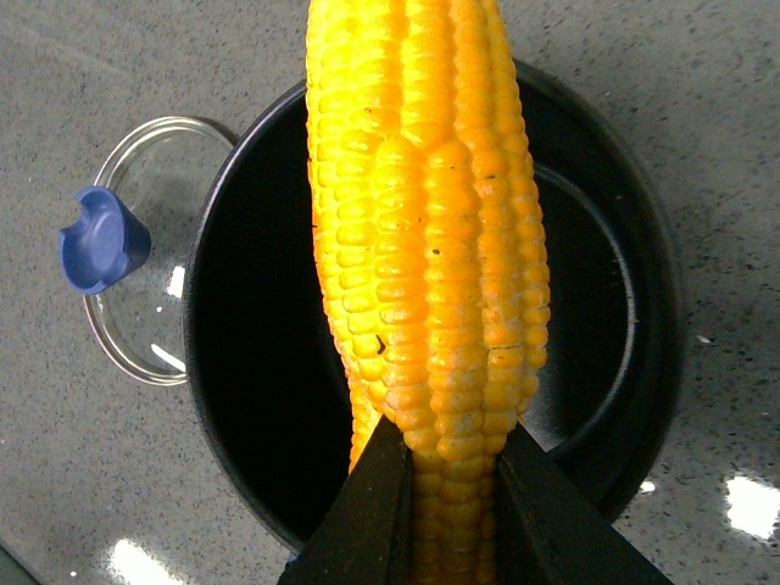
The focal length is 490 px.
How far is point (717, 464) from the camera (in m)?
0.176
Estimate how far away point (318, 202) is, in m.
0.092
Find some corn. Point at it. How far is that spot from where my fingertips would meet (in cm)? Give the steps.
Where the fingertips would meet: at (428, 407), depth ~ 10.0 cm
Corn: at (432, 256), depth ~ 8.0 cm
Forward = object depth - fingertip depth = 8.0 - 10.0 = -2.0 cm
Right of the fingertips ~ -0.1 cm
Down from the fingertips ~ -2.9 cm
Straight-line distance = sqrt(forward**2 + right**2 + down**2) = sqrt((-2.0)**2 + (-0.1)**2 + (-2.9)**2) = 3.5 cm
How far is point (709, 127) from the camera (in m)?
0.177
